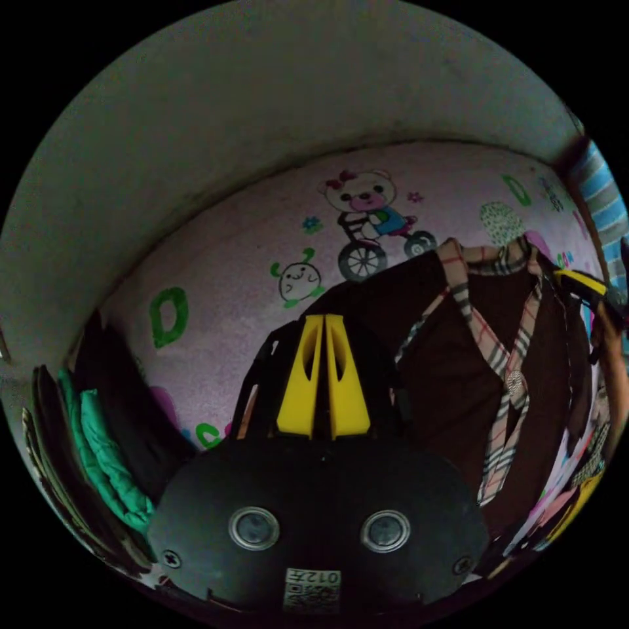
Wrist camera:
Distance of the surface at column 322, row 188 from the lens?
24.4 centimetres

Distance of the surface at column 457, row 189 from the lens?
21.6 centimetres

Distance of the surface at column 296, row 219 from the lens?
24.0 centimetres

